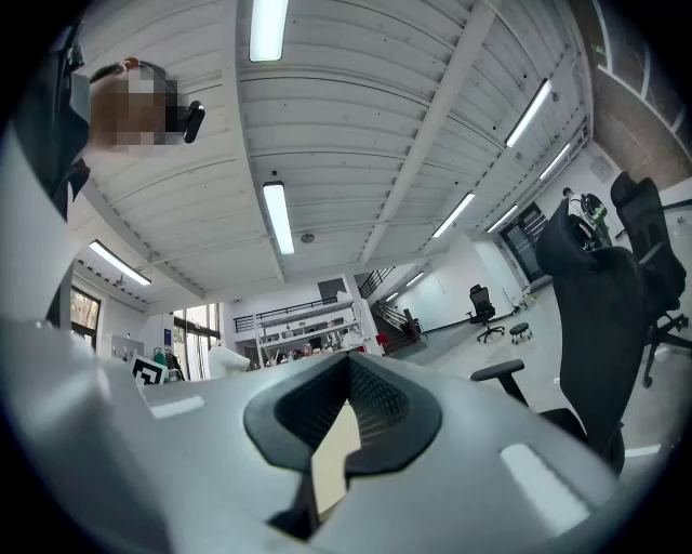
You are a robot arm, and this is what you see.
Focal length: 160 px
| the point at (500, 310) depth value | 333 cm |
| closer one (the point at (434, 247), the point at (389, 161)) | the point at (389, 161) |
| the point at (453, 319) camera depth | 441 cm |
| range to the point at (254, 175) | 142 cm |
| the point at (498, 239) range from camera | 423 cm |
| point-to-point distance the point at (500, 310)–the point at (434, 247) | 249 cm |
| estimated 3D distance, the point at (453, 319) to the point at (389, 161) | 468 cm |
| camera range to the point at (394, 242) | 368 cm |
